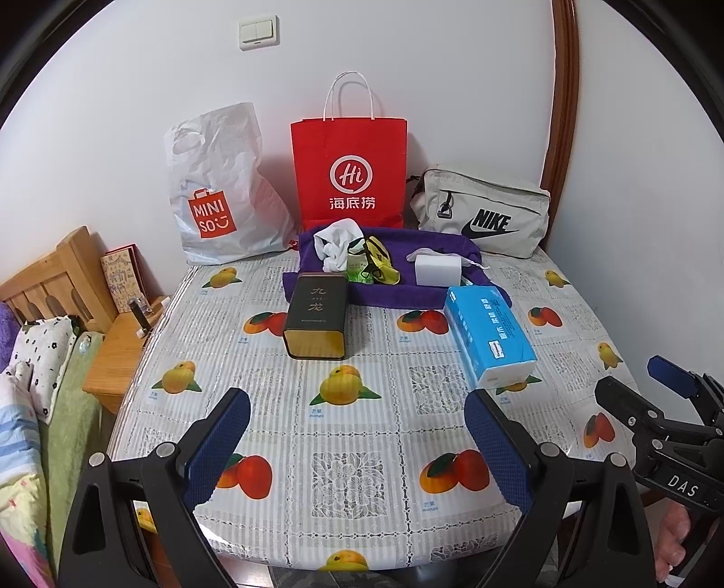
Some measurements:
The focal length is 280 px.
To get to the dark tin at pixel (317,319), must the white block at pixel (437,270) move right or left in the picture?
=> left
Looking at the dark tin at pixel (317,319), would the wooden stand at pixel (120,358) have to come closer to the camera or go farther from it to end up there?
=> closer
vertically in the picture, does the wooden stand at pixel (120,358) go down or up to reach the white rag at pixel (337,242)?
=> up
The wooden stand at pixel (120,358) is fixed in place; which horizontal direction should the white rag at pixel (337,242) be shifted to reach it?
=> left
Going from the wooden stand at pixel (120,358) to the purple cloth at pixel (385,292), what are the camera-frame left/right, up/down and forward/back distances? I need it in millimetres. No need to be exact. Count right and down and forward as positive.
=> (719, -159, -126)
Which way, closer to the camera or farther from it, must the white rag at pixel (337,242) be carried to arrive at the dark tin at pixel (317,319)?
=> closer
